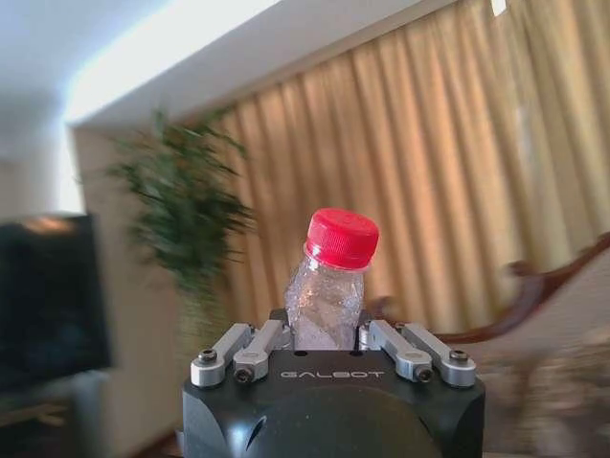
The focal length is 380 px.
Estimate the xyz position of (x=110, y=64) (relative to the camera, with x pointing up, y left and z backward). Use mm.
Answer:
(971, 1148, -2187)

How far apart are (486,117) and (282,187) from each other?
131.5cm

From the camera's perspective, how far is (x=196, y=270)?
2.064 m

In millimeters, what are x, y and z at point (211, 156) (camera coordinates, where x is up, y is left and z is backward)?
(438, 568, -2264)

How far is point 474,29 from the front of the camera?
1986 millimetres

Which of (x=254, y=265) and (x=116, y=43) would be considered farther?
(x=254, y=265)

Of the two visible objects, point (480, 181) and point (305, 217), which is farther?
point (305, 217)

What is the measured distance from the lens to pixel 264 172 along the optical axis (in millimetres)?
2660

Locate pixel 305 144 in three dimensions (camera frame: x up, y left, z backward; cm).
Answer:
(56.6, 0.0, -250.4)

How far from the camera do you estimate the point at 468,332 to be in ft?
5.053

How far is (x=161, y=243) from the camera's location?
203.8cm

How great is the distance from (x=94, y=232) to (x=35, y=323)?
0.582 m

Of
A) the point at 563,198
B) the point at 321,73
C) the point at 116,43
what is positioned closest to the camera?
the point at 563,198

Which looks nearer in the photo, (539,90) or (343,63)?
(539,90)

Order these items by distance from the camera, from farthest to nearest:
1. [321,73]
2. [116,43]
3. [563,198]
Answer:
1. [321,73]
2. [116,43]
3. [563,198]

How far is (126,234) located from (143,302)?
1.683 ft

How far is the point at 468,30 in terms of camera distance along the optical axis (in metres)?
2.001

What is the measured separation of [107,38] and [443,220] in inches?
83.27

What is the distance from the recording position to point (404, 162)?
2185 mm

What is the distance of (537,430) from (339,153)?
173.4cm

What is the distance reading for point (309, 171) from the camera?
249.4cm

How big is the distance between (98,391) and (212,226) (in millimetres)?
1374

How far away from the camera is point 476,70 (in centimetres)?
198.6
